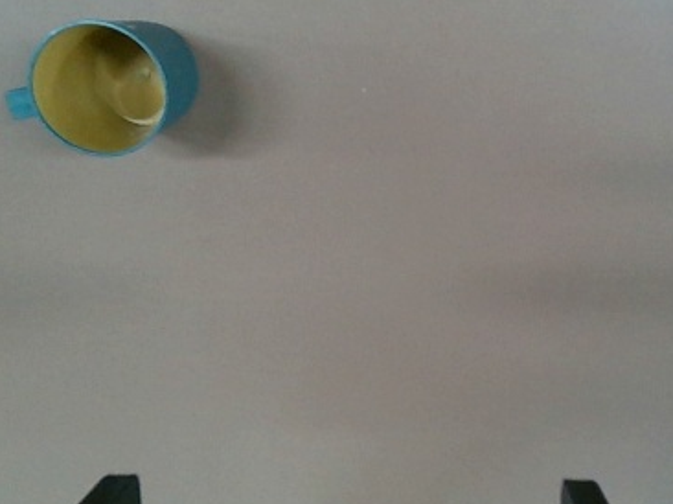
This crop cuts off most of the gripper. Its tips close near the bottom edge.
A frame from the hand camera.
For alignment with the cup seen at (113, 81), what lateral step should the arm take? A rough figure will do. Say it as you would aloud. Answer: One hundred ninety-eight millimetres to the left.
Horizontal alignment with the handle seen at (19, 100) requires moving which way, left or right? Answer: Left.
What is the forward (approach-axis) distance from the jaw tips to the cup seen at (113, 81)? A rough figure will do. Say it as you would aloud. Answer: Three hundred seventy millimetres.
